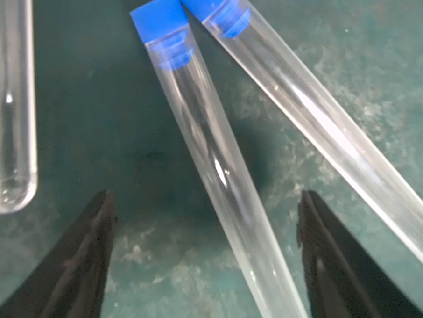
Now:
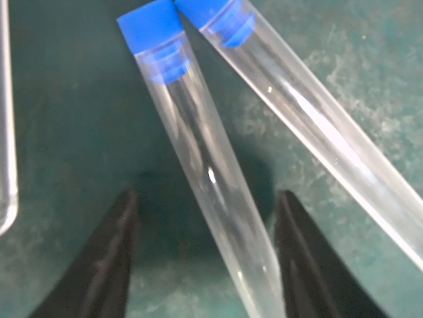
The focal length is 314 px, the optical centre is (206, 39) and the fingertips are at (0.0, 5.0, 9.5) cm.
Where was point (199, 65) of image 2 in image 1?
[201, 53]
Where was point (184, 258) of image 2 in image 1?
[187, 232]
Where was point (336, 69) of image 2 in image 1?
[323, 59]
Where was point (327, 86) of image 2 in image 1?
[315, 75]
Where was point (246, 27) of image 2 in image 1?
[243, 19]
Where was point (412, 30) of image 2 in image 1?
[389, 24]
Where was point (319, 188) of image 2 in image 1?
[309, 167]
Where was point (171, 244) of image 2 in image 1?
[176, 219]
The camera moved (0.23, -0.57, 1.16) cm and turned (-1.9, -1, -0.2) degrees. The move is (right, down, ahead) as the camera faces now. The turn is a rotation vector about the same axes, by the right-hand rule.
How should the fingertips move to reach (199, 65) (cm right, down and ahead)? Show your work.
Same point in image 1: (201, 53)
Lens distortion: small
With the camera's turn undone = (201, 53) rotated by (1.9, 1, 0.2) degrees = (206, 43)
Parallax in y = 43 − 65 = -22 px
Pixels from centre = 43 − 39 = 4 px
Depth = (focal length × move down − pixels from centre × move ahead) / parallax = (314 × (-0.57) − 4 × 1.16) / (-22) = (-178.98 − 4.64) / (-22) = -183.62 / (-22) = 8.3 cm
Right of the camera = (x − centre x) × depth / focal length = (199 − 206) × 8.3 / 314 = -0.2 cm
Down from the camera = (y − centre y) × depth / focal length = (65 − 39) × 8.3 / 314 = 0.7 cm
Offset = (right, down, depth) − fingertips = (-0.2, 0.7, 8.3) − (0.0, 5.0, 9.5) = (-0.2, -4.3, -1.2) cm
Between the fingers? no
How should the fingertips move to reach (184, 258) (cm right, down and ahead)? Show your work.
Same point in image 1: (187, 232)
Lens distortion: small
With the camera's turn undone = (187, 232) rotated by (1.9, 1, 0.2) degrees = (192, 218)
Parallax in y = 218 − 258 = -40 px
Pixels from centre = 218 − 39 = 179 px
Depth = (focal length × move down − pixels from centre × move ahead) / parallax = (314 × (-0.57) − 179 × 1.16) / (-40) = (-178.98 − 207.64) / (-40) = -386.62 / (-40) = 9.7 cm
Right of the camera ≈ -0.7 cm
Down from the camera ≈ 6.3 cm
Offset = (right, down, depth) − fingertips = (-0.7, 6.3, 9.7) − (0.0, 5.0, 9.5) = (-0.7, 1.3, 0.2) cm
Between the fingers? maybe
